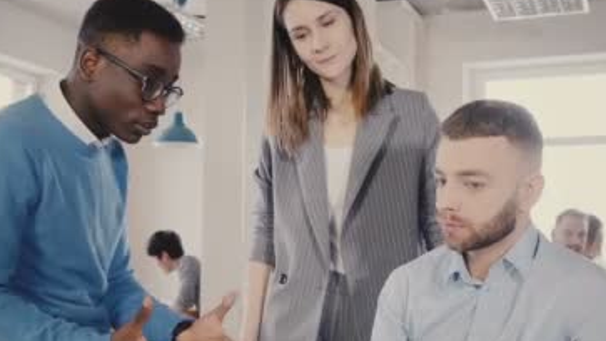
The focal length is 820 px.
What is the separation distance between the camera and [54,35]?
7485mm

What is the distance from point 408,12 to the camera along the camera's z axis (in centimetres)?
727

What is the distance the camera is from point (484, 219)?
1415mm

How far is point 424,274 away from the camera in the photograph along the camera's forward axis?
4.92 feet

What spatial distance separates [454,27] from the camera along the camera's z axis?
25.0ft

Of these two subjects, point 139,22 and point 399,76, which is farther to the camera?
point 399,76

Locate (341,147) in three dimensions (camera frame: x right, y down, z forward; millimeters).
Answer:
(87, -51, 1872)

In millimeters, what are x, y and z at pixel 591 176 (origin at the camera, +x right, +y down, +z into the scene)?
(2538, 52, 7254)

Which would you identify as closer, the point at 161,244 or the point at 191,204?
the point at 161,244

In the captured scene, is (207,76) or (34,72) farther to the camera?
(34,72)

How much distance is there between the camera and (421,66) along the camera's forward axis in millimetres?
7622

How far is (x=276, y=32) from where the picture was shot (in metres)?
1.94

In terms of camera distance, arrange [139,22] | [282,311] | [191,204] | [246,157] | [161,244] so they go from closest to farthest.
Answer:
1. [139,22]
2. [282,311]
3. [246,157]
4. [161,244]
5. [191,204]

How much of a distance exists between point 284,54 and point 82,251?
73 cm

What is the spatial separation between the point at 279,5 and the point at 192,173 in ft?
20.9

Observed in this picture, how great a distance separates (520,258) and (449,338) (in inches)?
7.2

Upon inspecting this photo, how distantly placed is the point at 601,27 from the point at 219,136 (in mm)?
4140

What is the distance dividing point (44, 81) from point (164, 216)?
1.73 m

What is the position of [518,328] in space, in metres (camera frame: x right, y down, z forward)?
(0.35, 0.26, 1.33)

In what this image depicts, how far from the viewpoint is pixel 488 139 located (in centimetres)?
142

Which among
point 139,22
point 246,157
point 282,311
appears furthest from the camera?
point 246,157

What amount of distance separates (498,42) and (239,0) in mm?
3620

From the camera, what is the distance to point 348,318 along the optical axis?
5.80 feet
